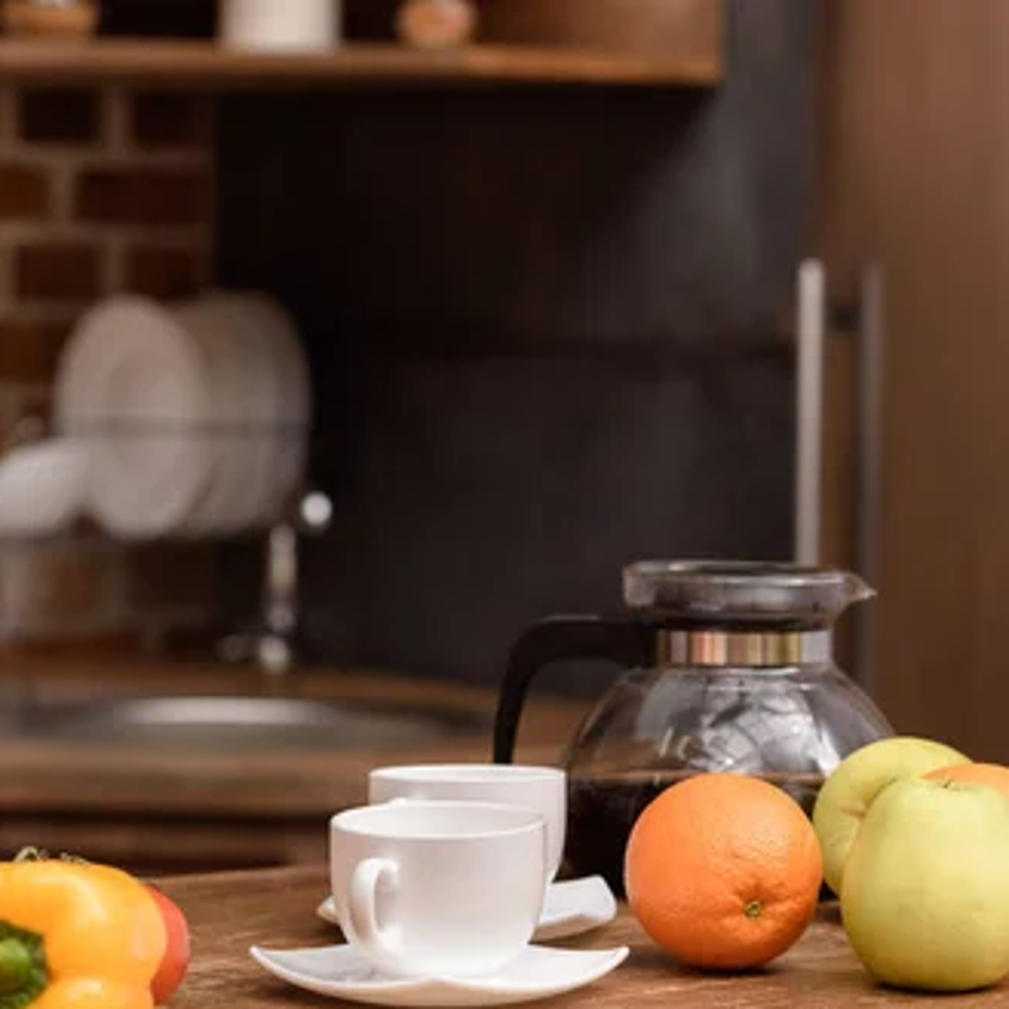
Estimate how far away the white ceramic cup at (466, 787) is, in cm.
201.9
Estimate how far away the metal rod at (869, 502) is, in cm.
307.7
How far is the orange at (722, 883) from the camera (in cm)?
193.1
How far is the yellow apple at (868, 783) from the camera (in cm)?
205.3
